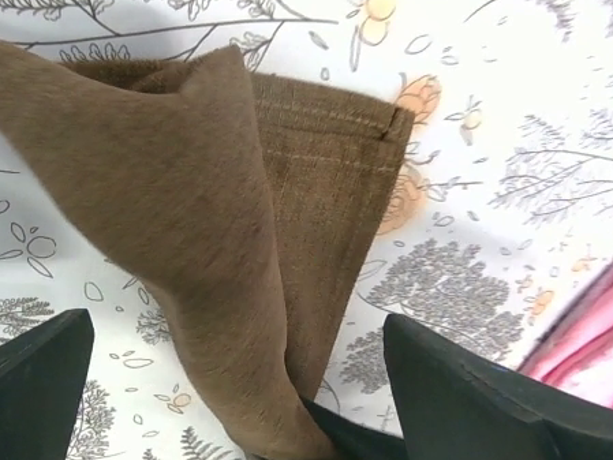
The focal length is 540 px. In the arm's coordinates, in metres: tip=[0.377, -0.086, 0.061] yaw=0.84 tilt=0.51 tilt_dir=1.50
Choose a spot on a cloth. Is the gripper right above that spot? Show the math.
Cloth: pixel (538, 70)
Going straight down, the gripper lands at: (225, 309)
Offset right in the image ~ 0.138 m
Offset up in the image ~ 0.048 m
Image right, in the arm's axes = (cos(yaw), sin(yaw)) = (cos(0.84), sin(0.84)) = (0.667, 0.745)
Image up, in the arm's axes = (-sin(yaw), cos(yaw)) = (-0.745, 0.667)
Move = offset right * image right + offset up * image up = 0.138 * (0.667, 0.745) + 0.048 * (-0.745, 0.667) = (0.056, 0.135) m
New position = tip + move = (0.377, -0.086) + (0.056, 0.135) = (0.433, 0.049) m
Distance to move = sqrt(0.056**2 + 0.135**2) = 0.146 m
Lined up (within 0.02 m)? 0.146 >= 0.02, so no
